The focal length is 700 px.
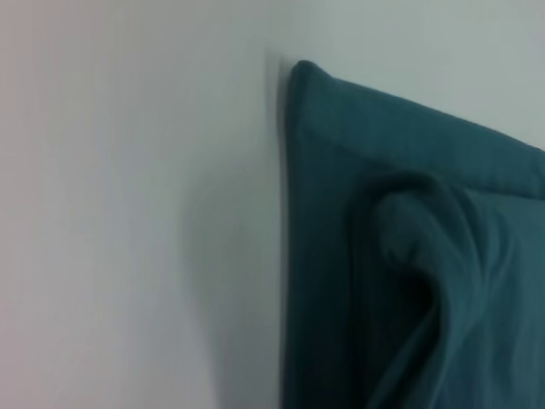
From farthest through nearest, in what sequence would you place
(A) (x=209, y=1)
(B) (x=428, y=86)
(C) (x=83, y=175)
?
(B) (x=428, y=86)
(A) (x=209, y=1)
(C) (x=83, y=175)

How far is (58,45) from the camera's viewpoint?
0.166 m

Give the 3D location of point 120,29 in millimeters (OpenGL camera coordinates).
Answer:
(-38, 44, -178)

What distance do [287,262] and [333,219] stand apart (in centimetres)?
2.3

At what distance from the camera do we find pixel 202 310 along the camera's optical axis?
7.37 inches

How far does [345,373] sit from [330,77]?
0.312 feet

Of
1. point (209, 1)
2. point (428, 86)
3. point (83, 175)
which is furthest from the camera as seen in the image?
point (428, 86)

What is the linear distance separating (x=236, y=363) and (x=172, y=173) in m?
0.055

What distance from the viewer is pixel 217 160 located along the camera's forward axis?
19.5 centimetres

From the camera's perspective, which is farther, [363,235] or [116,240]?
[363,235]

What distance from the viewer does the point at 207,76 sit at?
0.196 metres

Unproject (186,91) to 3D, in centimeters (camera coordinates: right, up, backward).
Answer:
(-2.3, 3.1, -19.1)

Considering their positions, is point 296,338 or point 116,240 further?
point 296,338

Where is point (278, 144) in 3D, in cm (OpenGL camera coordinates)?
(0.2, 1.8, -21.3)

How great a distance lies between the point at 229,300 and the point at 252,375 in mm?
22

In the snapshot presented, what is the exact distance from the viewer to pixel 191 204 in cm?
18.8

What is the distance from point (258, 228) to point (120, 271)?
47 mm

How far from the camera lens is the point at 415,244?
20.0 centimetres

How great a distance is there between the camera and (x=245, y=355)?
0.195 metres

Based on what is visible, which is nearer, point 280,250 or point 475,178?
point 280,250

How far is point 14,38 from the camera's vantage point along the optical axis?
0.521ft

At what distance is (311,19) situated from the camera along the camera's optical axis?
0.230 metres

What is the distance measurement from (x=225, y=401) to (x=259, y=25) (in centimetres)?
11.0
